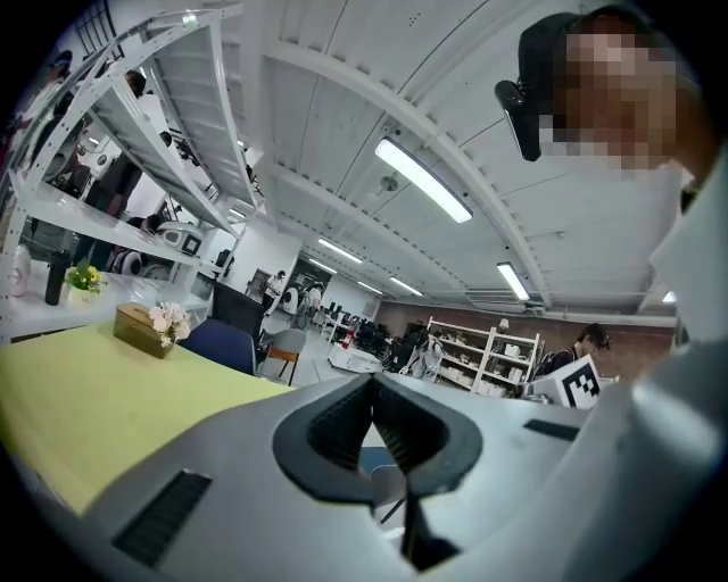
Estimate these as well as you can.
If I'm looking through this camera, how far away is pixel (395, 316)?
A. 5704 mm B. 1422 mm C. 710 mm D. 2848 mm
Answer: A
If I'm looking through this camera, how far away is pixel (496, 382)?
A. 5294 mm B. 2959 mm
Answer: B
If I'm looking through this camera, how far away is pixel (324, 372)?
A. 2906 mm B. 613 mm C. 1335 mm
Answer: A
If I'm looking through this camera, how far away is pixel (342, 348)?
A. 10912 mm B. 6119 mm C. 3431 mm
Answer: C
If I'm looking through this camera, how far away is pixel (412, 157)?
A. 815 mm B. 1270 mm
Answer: B
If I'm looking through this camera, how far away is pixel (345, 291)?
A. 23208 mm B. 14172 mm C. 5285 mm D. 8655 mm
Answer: C
